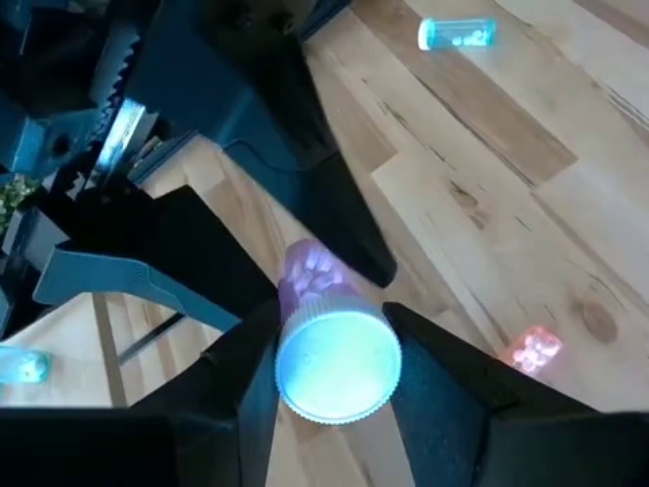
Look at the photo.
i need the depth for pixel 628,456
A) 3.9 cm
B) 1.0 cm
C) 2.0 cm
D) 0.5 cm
A) 3.9 cm
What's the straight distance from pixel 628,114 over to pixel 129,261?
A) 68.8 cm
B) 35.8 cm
B) 35.8 cm
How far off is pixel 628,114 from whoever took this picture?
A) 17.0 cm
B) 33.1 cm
B) 33.1 cm
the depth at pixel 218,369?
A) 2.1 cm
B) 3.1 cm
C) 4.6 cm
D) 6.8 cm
D) 6.8 cm
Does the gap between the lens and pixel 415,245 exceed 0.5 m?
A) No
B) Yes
A) No
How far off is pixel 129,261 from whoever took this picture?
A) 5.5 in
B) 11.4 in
A) 5.5 in
